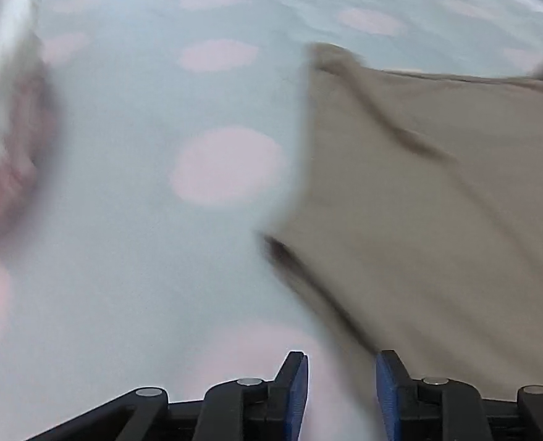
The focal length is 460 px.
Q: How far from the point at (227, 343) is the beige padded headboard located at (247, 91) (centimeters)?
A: I don't see any beige padded headboard in this image.
Q: In this picture, how far from the camera is the point at (53, 81) (centimeters)?
A: It's about 37.5 cm away.
Q: Find a tan shirt. Give the pixel, then the depth in centimeters.
A: (497, 211), 26.2 cm
